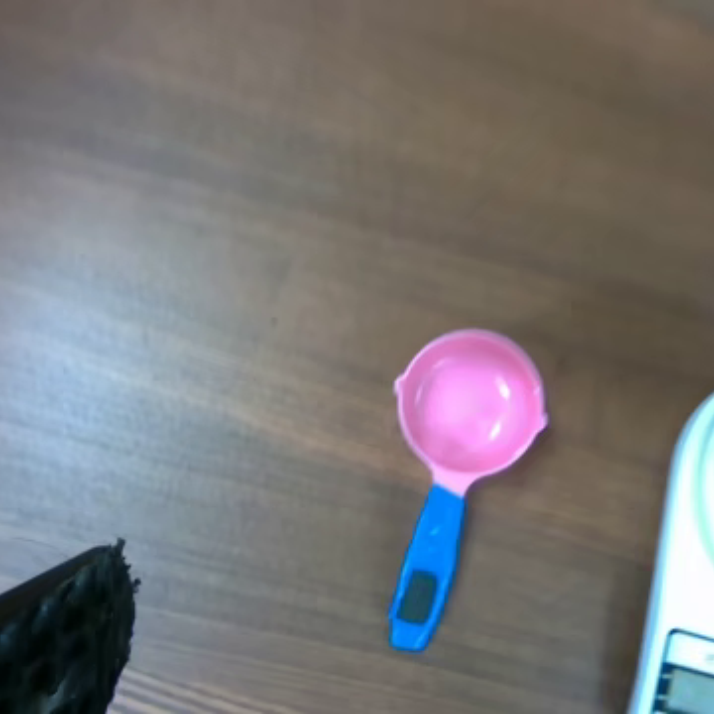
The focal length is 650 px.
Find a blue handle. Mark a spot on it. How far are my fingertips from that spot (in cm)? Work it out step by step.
Where the fingertips would meet: pixel (439, 587), depth ≈ 9.5 cm
Blue handle: pixel (437, 534), depth ≈ 32.3 cm
Forward = object depth - fingertip depth = 32.3 - 9.5 = 22.8 cm
Right of the fingertips ≈ -0.3 cm
Down from the fingertips ≈ 5.4 cm
Straight-line distance = √(forward² + right² + down²) = √(22.8² + (-0.3)² + 5.4²) = 23.4 cm
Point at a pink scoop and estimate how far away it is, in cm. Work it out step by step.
Position in the image: (469, 385)
Edges: (431, 344), (510, 463)
Span in the image = √((510 - 431)² + (463 - 344)²) = 143 px
Actual span ≈ 7.3 cm
Distance = focal length · actual span / span in the image = 650 · 7.3 / 143 = 33.2 cm
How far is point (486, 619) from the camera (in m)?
0.336
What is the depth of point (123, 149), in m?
0.371
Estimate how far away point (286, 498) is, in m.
0.335
